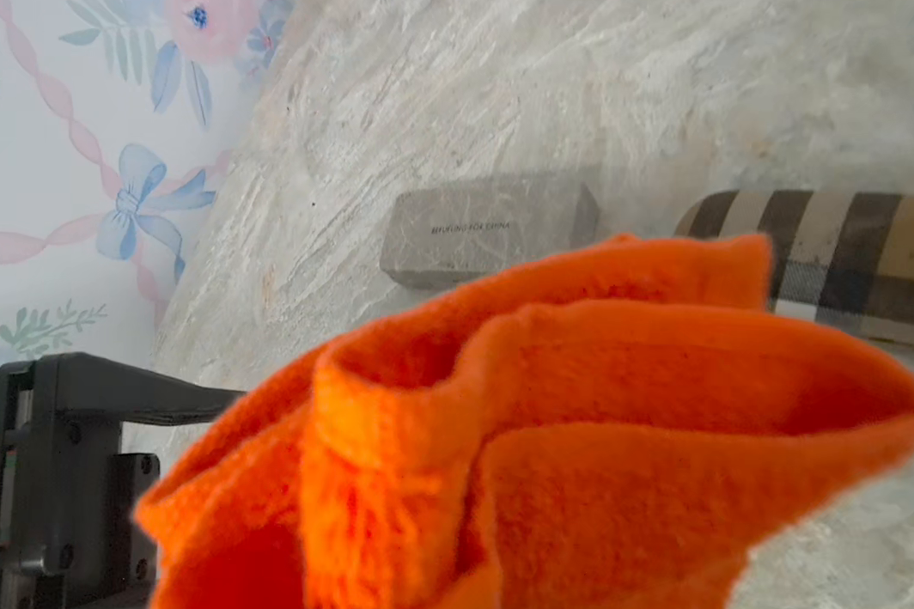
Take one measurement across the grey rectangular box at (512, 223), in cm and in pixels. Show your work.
Real size ~ 16.7 cm
Opposite edges: (382, 248), (598, 208)
Size in pixels = sqrt((598 - 382)**2 + (248 - 208)**2) = 220 px
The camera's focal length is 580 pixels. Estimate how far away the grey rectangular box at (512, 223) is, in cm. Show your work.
Distance = focal length * real size / size in pixels = 580 * 16.7 / 220 = 44.0 cm
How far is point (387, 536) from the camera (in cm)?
6.8
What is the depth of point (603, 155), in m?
0.401
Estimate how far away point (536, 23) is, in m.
0.481
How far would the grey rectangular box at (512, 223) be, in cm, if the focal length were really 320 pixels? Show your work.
Distance = focal length * real size / size in pixels = 320 * 16.7 / 220 = 24.3 cm
